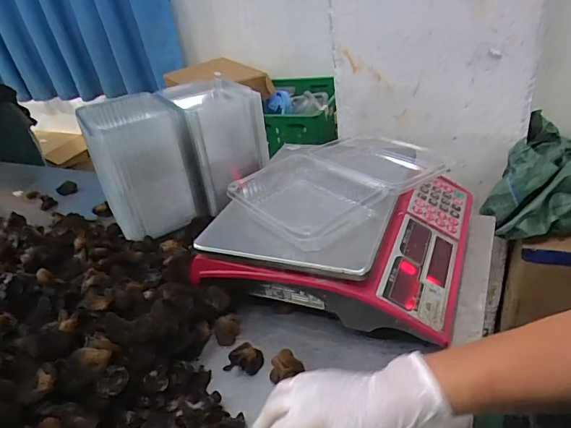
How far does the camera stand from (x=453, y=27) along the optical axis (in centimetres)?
95.0

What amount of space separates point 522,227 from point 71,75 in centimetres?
196.5

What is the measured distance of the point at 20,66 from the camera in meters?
2.02

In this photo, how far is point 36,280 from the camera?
1.863 ft

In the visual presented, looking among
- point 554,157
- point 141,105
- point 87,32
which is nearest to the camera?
point 141,105

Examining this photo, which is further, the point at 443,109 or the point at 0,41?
the point at 0,41

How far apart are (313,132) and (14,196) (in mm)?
854

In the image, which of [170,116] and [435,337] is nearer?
[435,337]

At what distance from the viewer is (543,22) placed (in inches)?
35.47

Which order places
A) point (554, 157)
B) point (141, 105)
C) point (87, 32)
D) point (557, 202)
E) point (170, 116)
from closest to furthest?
point (170, 116), point (141, 105), point (557, 202), point (554, 157), point (87, 32)

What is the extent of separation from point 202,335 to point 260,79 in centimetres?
112.6

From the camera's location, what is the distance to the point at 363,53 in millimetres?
1080

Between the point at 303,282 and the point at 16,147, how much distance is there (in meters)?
1.18

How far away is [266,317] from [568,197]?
33.60 inches

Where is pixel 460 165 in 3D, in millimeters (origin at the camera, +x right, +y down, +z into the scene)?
(448, -123, 1083)

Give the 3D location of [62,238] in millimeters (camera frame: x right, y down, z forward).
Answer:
(-347, 38, 656)

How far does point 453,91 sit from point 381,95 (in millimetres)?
174

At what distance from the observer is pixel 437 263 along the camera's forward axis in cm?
51.4

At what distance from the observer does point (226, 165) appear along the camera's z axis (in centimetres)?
72.5

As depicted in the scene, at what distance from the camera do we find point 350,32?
1.04 meters

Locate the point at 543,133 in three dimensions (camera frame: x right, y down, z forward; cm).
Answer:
(69.7, -21.8, 114.2)

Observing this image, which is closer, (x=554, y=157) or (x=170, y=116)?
(x=170, y=116)

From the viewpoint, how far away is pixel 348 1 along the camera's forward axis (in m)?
0.96
